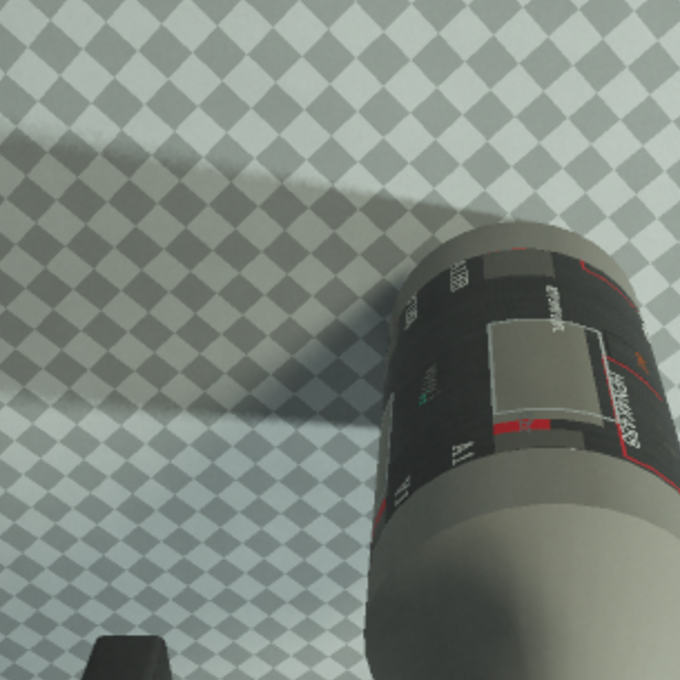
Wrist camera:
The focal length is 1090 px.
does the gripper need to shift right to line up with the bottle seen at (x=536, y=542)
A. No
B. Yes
B.
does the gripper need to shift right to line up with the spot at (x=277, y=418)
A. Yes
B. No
B.
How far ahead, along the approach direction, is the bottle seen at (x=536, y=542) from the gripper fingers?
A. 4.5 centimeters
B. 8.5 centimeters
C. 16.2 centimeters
A.
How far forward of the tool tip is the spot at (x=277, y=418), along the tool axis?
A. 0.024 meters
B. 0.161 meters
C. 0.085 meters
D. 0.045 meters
B.
